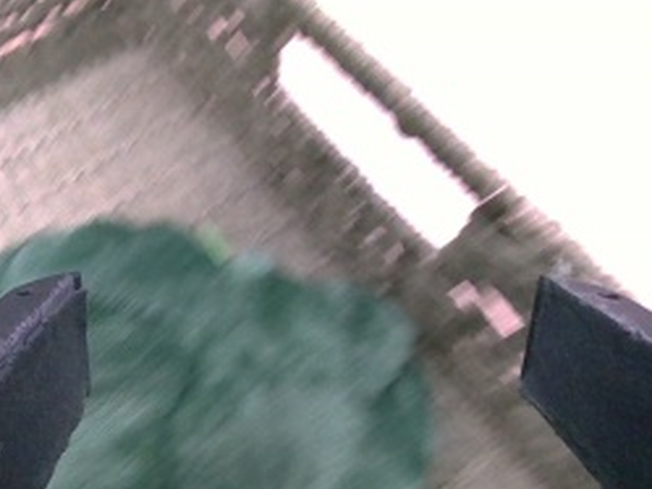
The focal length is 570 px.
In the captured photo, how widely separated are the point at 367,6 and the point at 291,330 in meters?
0.203

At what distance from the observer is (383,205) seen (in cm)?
19.2

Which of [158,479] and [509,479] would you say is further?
[509,479]

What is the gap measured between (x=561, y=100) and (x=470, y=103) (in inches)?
1.86

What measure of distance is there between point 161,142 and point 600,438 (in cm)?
22.9

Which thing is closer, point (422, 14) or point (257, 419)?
point (257, 419)

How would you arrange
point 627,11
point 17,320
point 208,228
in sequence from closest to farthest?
point 17,320 → point 208,228 → point 627,11

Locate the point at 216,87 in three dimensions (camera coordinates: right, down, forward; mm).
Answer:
(-50, -70, 254)

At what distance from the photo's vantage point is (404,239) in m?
0.193

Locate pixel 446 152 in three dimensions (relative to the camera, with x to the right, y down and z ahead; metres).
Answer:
(0.030, -0.023, 0.150)

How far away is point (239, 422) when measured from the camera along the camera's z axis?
19.8 cm

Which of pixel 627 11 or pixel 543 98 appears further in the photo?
pixel 627 11

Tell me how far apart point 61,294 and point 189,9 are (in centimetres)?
17.6

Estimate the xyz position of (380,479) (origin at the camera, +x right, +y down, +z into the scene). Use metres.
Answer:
(0.018, 0.081, 0.195)

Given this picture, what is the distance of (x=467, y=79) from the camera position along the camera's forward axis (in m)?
0.309

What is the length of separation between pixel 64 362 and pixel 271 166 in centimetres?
17.4

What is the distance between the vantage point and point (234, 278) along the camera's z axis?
221mm

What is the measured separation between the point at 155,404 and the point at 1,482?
0.454 feet

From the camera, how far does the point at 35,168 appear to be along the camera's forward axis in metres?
0.252

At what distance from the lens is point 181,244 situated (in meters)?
0.227

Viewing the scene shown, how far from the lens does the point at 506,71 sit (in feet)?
1.033

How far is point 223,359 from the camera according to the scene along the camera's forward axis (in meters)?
0.207

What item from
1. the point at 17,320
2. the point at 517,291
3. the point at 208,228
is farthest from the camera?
the point at 208,228
